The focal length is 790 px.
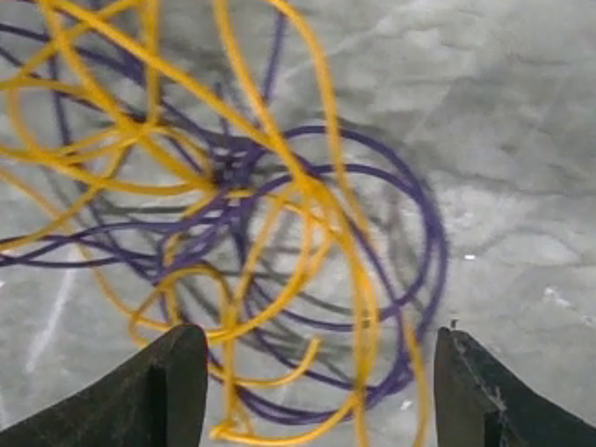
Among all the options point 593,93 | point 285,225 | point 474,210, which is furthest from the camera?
point 285,225

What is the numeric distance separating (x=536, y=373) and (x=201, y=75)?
0.11 m

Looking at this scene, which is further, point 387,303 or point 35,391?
point 35,391

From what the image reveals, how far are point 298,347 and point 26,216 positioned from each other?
0.313 ft

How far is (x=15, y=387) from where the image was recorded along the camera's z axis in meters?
0.28

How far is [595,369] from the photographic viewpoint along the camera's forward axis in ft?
0.61

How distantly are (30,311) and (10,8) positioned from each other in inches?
3.78

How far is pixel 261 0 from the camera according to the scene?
0.19 meters

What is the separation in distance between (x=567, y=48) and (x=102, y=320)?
0.16 metres

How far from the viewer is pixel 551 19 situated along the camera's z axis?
16.4 cm

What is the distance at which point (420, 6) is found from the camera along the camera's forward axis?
0.17m

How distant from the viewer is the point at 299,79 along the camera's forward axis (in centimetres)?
19.4

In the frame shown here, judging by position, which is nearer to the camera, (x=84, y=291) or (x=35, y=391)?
(x=84, y=291)

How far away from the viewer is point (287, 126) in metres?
0.20

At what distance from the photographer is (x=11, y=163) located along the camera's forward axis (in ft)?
0.80

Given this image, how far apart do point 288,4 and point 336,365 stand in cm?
9.6

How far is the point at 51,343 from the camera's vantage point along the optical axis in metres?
0.26

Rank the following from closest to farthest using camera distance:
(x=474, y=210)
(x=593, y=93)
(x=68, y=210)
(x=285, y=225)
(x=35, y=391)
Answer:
(x=593, y=93) → (x=474, y=210) → (x=285, y=225) → (x=68, y=210) → (x=35, y=391)

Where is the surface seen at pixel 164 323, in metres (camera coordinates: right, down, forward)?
(-0.040, 0.030, 0.240)

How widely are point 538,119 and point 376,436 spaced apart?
3.97 inches

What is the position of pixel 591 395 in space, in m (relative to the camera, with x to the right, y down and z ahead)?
(0.072, 0.042, 0.188)

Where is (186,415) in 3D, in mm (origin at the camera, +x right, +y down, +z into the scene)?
(-19, 32, 133)
